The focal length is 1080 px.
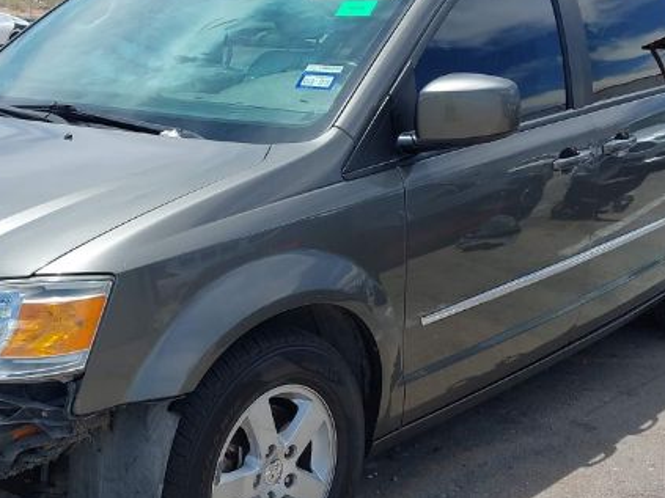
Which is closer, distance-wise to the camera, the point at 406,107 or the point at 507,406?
the point at 406,107

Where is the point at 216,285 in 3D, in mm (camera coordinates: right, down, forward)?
(-289, 90, 2670)

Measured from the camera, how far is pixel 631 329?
19.2ft

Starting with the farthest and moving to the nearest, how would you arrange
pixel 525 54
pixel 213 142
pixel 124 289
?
pixel 525 54
pixel 213 142
pixel 124 289

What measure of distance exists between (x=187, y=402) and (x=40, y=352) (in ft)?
1.40

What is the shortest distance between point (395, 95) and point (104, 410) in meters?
1.32

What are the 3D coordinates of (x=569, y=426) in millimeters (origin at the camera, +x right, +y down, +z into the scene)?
(947, 715, 4478)

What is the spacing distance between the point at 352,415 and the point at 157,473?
0.74 m

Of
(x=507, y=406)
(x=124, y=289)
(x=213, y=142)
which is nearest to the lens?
(x=124, y=289)

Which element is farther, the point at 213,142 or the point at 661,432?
the point at 661,432

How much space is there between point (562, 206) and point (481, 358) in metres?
0.65

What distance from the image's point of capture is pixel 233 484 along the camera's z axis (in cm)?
283

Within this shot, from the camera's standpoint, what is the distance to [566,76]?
159 inches

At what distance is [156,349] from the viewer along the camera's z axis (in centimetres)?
253

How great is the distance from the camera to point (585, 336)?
4.51m

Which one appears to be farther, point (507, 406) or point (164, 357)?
point (507, 406)

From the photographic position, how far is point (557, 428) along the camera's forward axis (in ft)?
14.6

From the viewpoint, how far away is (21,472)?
2509 millimetres

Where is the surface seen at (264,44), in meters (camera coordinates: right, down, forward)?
(-0.22, -0.65, 3.43)

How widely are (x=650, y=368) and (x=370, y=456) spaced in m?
2.27

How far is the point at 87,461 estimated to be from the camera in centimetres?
263

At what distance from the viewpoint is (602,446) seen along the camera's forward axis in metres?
4.30

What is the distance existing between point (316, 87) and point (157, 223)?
2.70ft
